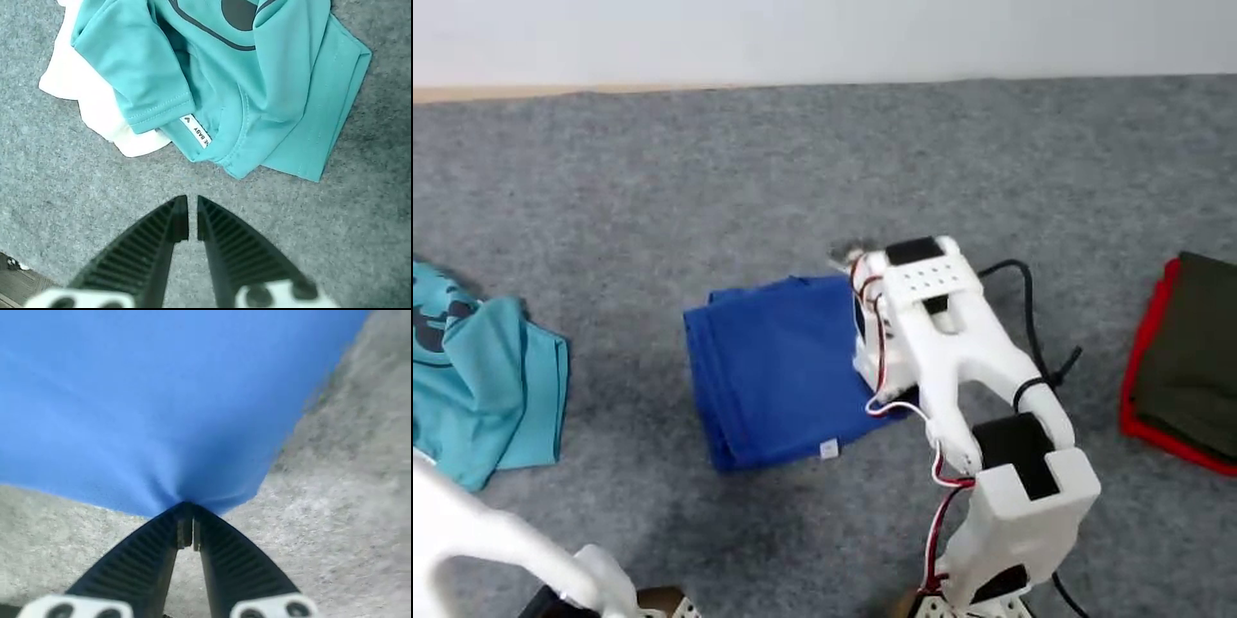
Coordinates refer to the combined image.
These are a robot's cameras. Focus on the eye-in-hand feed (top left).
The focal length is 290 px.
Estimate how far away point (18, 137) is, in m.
0.302
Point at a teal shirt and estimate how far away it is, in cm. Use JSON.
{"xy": [257, 76], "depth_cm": 21.5}
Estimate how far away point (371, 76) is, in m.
0.226
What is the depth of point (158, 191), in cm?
27.3
